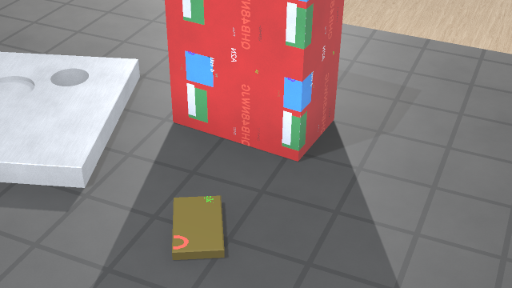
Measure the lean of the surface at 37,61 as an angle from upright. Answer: 90 degrees
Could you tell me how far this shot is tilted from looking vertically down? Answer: 56 degrees
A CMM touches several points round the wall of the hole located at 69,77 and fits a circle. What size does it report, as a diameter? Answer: 33 mm
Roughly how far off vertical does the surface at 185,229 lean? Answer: 90 degrees
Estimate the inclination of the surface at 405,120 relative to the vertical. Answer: 90 degrees
